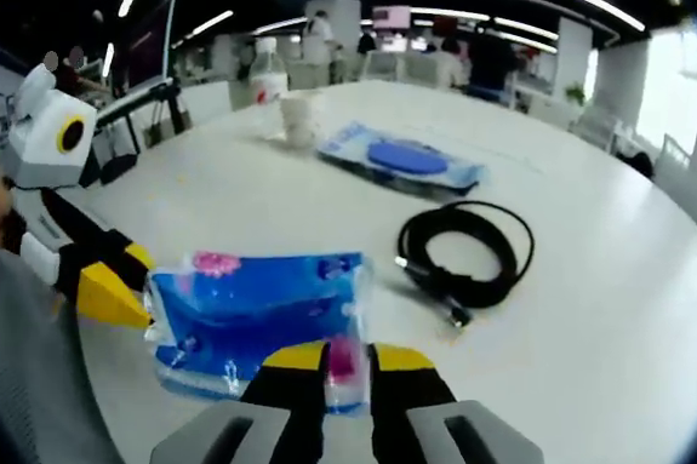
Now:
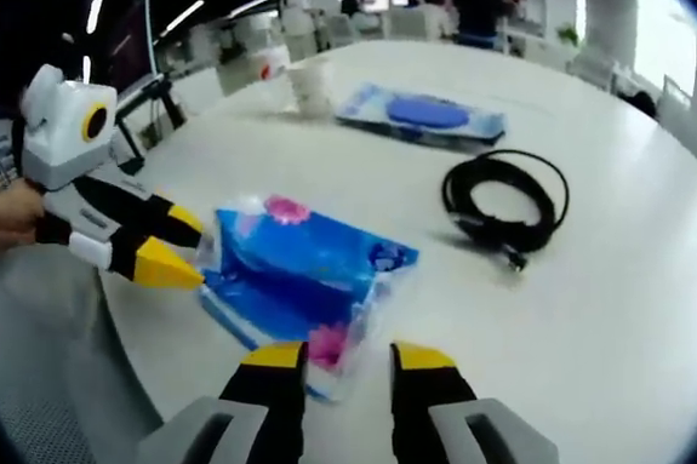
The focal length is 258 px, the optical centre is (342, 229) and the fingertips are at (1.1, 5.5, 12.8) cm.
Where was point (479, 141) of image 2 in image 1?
[450, 190]
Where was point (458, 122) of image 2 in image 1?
[435, 170]
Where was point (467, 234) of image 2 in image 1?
[415, 283]
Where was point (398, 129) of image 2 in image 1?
[372, 170]
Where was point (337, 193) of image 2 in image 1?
[298, 227]
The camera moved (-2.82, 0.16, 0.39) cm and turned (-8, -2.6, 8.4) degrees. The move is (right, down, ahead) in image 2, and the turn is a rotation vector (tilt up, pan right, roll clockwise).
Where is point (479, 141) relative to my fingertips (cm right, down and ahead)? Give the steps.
In image 1: (450, 190)
Lens distortion: too large to triangulate
Depth by eye ≈ 22.3 cm
Right of the camera ≈ 13.8 cm
Down from the camera ≈ -9.0 cm
Offset = (right, down, depth) - fingertips = (13.8, -9.0, 22.3) - (1.1, 5.5, 12.8) = (12.7, -14.5, 9.5) cm
Between the fingers? no
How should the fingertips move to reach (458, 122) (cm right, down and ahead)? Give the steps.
In image 1: (435, 170)
Lens distortion: too large to triangulate
Depth by eye ≈ 26.1 cm
Right of the camera ≈ 13.5 cm
Down from the camera ≈ -12.5 cm
Offset = (right, down, depth) - fingertips = (13.5, -12.5, 26.1) - (1.1, 5.5, 12.8) = (12.4, -18.0, 13.3) cm
Between the fingers? no
